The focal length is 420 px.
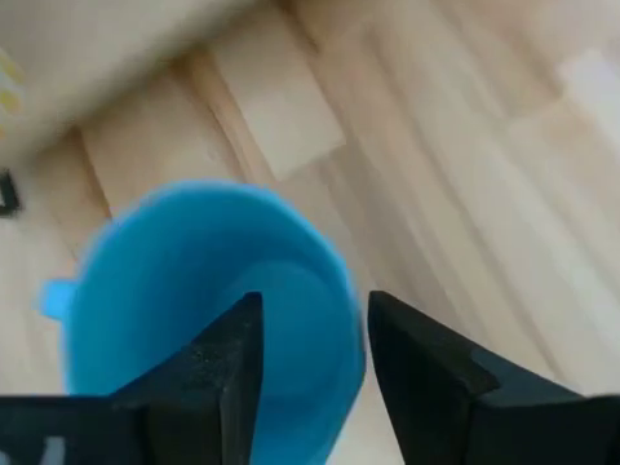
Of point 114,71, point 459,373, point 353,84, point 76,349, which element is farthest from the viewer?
point 353,84

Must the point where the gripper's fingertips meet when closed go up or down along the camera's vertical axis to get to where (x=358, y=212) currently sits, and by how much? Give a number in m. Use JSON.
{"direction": "up", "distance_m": 0.029}

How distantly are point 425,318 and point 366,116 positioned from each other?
0.479ft

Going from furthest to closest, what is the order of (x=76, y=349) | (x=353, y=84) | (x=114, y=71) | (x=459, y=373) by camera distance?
1. (x=353, y=84)
2. (x=114, y=71)
3. (x=76, y=349)
4. (x=459, y=373)

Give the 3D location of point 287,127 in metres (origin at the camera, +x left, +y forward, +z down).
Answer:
(0.012, 0.222, -0.055)

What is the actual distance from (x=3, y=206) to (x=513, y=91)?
286 mm

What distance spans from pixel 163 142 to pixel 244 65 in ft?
0.208

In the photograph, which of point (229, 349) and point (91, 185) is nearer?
point (229, 349)

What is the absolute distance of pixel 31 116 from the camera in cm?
19.9

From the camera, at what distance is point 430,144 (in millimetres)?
207

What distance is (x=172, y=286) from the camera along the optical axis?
155 millimetres

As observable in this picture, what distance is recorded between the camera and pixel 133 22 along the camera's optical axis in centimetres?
19.7

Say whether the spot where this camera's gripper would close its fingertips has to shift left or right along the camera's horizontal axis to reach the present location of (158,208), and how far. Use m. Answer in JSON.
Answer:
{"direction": "left", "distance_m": 0.049}

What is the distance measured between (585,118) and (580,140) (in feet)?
0.034

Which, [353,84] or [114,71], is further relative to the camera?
[353,84]

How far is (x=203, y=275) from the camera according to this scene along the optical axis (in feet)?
0.547

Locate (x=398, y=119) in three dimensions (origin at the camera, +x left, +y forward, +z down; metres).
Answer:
(-0.043, 0.212, -0.056)

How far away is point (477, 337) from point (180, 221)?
13.7 centimetres

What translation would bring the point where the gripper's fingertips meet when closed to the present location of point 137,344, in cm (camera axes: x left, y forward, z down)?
(6.3, 3.3, 2.0)

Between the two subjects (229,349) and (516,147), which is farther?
(516,147)

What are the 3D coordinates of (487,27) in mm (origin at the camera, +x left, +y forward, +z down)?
(-86, 211, -100)

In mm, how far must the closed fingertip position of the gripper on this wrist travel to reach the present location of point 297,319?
73

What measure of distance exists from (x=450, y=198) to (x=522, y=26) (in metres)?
0.090

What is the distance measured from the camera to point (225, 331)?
3.13 inches

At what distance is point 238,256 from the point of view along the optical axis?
171 millimetres

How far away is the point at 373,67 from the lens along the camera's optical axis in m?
0.218

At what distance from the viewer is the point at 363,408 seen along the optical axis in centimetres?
19.3
